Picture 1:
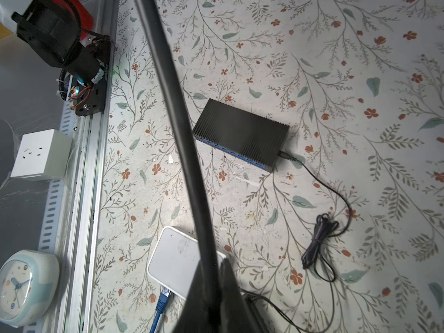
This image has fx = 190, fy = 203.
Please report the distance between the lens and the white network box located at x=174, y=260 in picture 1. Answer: 26.4 centimeters
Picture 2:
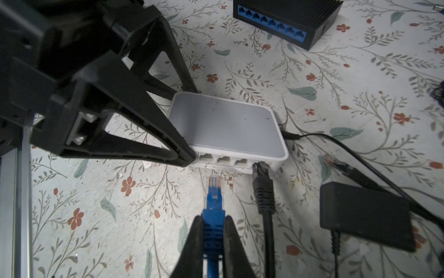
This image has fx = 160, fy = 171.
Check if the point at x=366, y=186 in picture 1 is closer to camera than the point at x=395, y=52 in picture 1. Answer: Yep
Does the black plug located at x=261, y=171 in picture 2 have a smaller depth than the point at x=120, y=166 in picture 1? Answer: Yep
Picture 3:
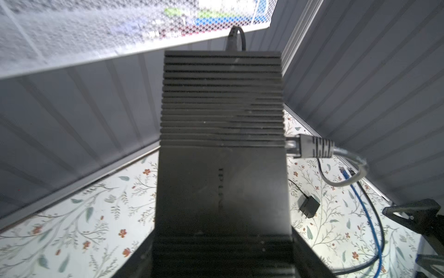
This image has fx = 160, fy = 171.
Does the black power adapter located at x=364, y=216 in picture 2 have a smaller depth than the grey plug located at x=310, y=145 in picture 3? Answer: Nope
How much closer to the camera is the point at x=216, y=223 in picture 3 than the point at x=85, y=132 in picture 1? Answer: 32.1 centimeters
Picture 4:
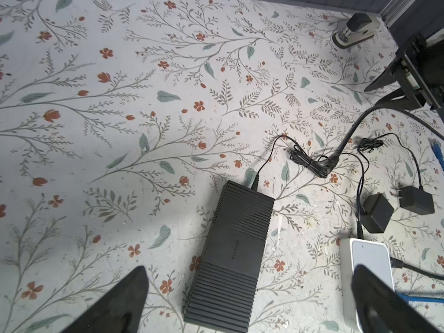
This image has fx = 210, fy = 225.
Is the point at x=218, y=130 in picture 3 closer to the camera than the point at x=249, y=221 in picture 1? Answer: Yep
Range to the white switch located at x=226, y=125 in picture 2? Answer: 13.5 centimeters
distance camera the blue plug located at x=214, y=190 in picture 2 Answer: 9.7 centimeters
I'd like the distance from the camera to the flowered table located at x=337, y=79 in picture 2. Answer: 19.3 centimeters
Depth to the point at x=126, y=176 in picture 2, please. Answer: 18.4 centimeters
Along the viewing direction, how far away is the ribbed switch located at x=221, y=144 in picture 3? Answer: 7.8 centimeters
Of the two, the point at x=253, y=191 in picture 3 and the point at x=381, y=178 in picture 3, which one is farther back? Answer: The point at x=381, y=178 in picture 3
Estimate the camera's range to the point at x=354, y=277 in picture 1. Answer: 23.6 centimeters
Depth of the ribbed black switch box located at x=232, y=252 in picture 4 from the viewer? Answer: 23.3 centimeters
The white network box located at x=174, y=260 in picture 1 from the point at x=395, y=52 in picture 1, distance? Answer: 44.7 centimeters
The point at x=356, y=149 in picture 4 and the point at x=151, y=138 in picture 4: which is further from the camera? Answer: The point at x=356, y=149 in picture 4
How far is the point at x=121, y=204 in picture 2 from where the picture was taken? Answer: 17.2 centimeters
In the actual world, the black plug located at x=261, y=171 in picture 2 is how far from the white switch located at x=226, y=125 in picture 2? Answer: 4.5 centimeters
